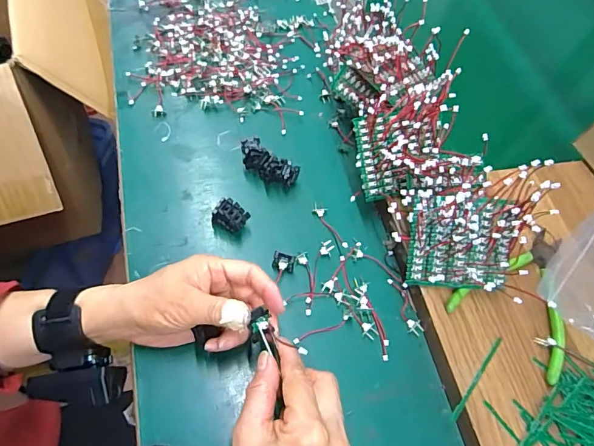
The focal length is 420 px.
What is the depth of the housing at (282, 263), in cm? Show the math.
Endpoints: (272, 260), (294, 265)
True size: about 2.1 cm
Size in the image = sqrt((294 - 272)^2 + (265 - 260)^2) = 23 px
Depth = focal length * true size / size in the image = 420 * 2.1 / 23 = 38.3 cm
